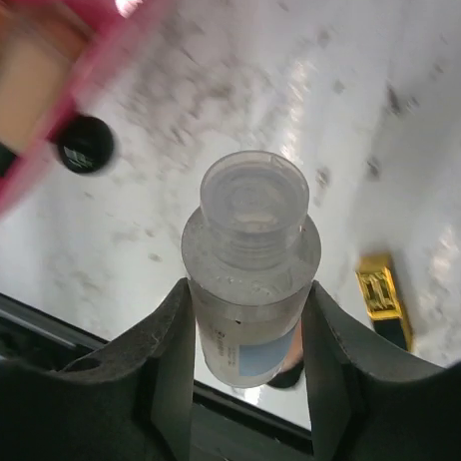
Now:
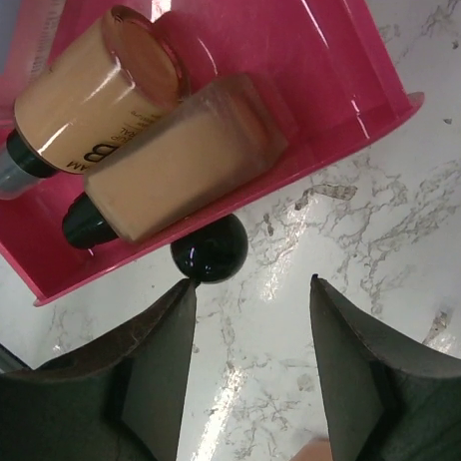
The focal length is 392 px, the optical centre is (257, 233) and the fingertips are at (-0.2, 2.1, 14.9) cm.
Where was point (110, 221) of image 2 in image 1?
[0, 143]
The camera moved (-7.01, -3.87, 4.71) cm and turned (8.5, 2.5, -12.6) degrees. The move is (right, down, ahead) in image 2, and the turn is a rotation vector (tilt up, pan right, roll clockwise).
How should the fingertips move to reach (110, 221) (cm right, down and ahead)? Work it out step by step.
In image 1: (0, 143)
Lens distortion: small
Corrected for the turn = (0, 143) rotated by (-8.5, -2.5, 12.6) degrees = (4, 146)
Parallax in x = 4 - 110 = -106 px
Pixels from centre = 4 - 257 = -253 px
Depth = (focal length × move right - pixels from centre × move ahead) / parallax = (392 × (-7.01) - (-253) × 4.71) / (-106) = (-2747.92 - (-1191.63)) / (-106) = -1556.29 / (-106) = 14.7 cm
Right of the camera = (x - centre x) × depth / focal length = (110 - 257) × 14.7 / 392 = -5.5 cm
Down from the camera = (y - centre y) × depth / focal length = (221 - 233) × 14.7 / 392 = -0.4 cm
Offset = (right, down, depth) - fingertips = (-5.5, -0.4, 14.7) - (-0.2, 2.1, 14.9) = (-5.3, -2.5, -0.2) cm
If I closed now, would that point be between the fingertips? no
